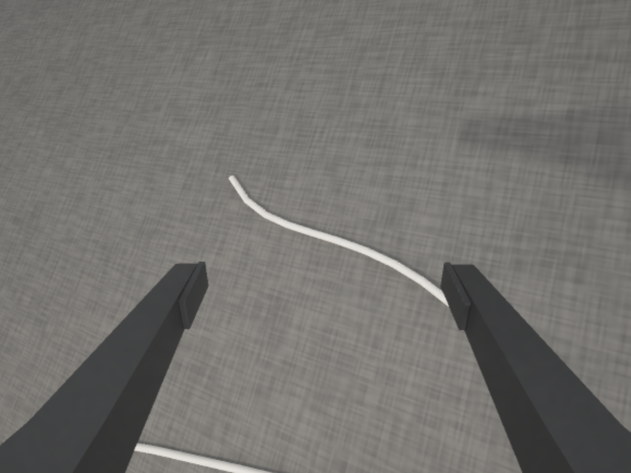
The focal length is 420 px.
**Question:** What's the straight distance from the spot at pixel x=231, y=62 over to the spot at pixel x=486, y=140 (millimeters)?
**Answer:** 203 mm

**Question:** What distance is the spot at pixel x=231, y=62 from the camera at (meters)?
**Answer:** 0.323 m

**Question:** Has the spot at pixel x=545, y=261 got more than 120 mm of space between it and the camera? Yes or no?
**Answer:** yes

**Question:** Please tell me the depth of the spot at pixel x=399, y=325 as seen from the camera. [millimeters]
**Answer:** 217 mm

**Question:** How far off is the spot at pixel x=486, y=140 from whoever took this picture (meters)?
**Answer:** 0.226 m

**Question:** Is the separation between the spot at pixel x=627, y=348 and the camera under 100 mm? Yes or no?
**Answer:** no

